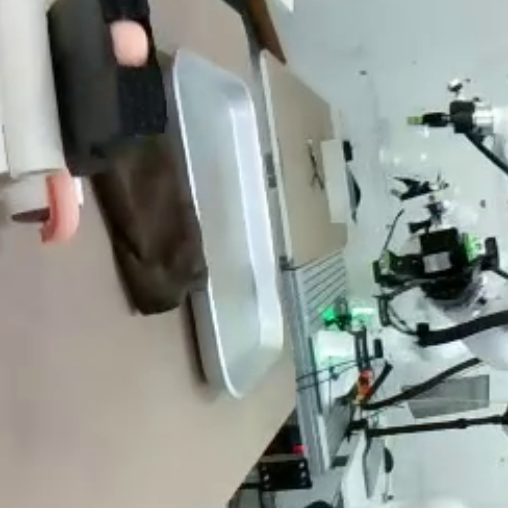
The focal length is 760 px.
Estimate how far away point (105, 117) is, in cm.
29.5
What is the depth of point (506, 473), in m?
3.811
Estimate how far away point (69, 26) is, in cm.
30.4
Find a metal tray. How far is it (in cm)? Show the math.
Location: (238, 307)
Edge pixels: (207, 60), (247, 393)
Size in pixels = sqrt((247 - 207)^2 + (393 - 60)^2) = 335 px
Physical size ≈ 37.8 cm
Depth = focal length * physical size / size in pixels = 760 * 37.8 / 335 = 85.8 cm
